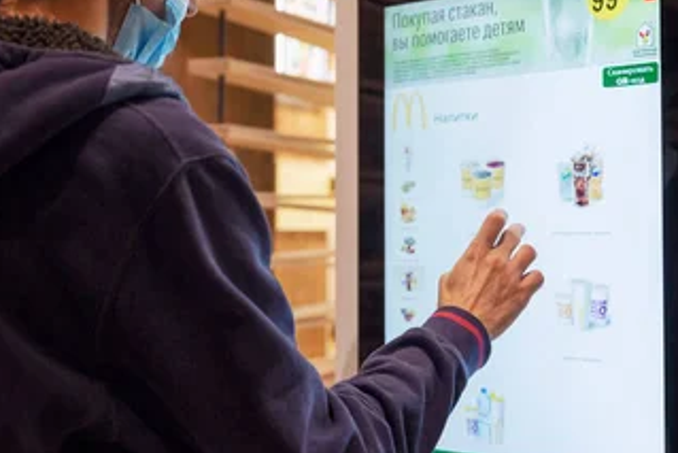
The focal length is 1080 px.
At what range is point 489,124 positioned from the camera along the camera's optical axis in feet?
4.67

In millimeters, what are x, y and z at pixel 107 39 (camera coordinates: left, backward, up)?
(240, -1113, 194)

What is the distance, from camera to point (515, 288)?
50.1 inches

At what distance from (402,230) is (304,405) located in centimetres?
62

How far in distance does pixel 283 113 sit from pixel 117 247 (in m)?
4.78

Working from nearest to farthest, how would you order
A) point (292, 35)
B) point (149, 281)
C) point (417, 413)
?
point (149, 281) < point (417, 413) < point (292, 35)

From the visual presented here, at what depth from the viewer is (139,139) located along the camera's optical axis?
2.95 feet

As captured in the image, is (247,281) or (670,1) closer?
(247,281)

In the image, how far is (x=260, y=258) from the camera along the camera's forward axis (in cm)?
96

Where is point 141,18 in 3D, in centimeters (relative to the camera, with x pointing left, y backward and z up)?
(21, -112, 22)

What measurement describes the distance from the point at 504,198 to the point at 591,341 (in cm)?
22

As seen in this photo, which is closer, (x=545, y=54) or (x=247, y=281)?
(x=247, y=281)

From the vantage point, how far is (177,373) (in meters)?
0.89

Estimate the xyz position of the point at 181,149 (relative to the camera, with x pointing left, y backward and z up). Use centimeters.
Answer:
(13, -90, 6)

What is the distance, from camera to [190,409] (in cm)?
91

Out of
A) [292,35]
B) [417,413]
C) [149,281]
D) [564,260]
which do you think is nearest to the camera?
[149,281]

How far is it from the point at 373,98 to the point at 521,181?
281 mm

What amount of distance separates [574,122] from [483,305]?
266 millimetres

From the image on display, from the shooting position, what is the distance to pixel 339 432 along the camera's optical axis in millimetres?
974

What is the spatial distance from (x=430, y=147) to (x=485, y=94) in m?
0.12

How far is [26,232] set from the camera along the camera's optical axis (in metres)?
0.90

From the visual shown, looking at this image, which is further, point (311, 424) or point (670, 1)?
point (670, 1)

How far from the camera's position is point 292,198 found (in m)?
3.49
